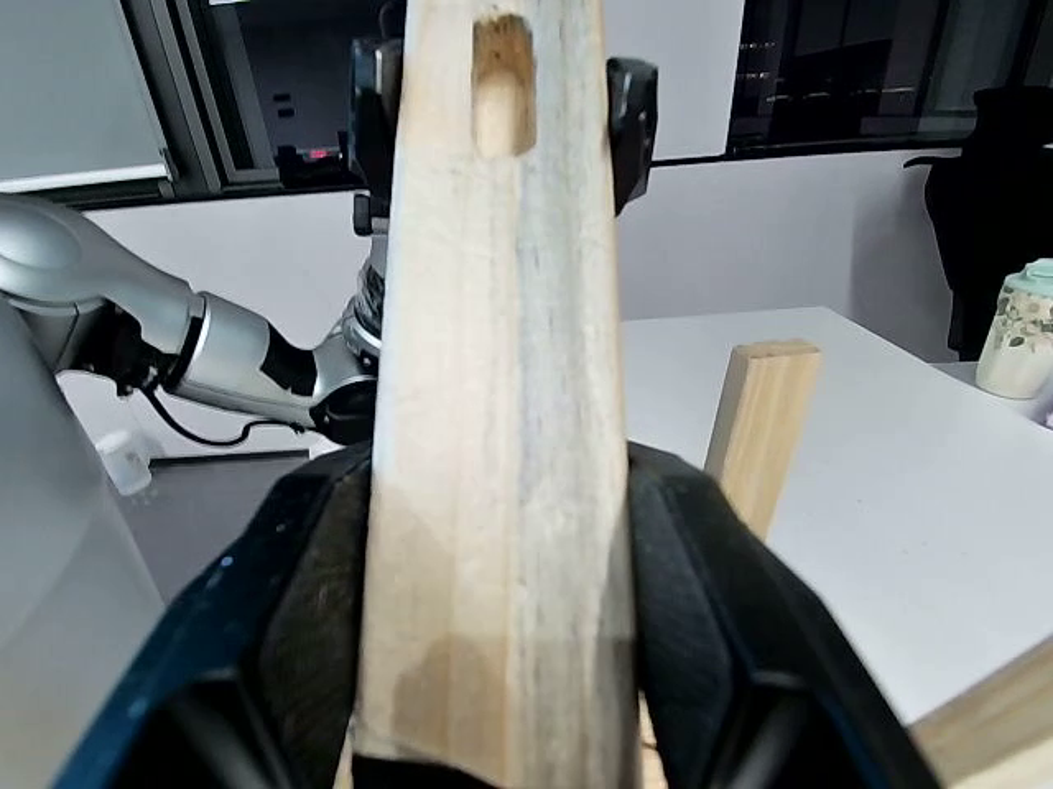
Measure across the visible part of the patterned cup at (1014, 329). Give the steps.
Actual span ~ 14.8 cm
Endpoints: (1014, 273), (1014, 400)
Span in the image = 400 - 273 = 127 px
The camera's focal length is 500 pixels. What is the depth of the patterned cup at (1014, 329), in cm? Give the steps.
Distance from the camera = focal length * actual span / span in the image = 500 * 14.8 / 127 = 58.3 cm
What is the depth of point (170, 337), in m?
0.305
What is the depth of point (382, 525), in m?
0.075
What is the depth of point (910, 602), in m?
0.360
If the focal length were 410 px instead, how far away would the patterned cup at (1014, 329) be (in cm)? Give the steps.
Distance from the camera = focal length * actual span / span in the image = 410 * 14.8 / 127 = 47.8 cm
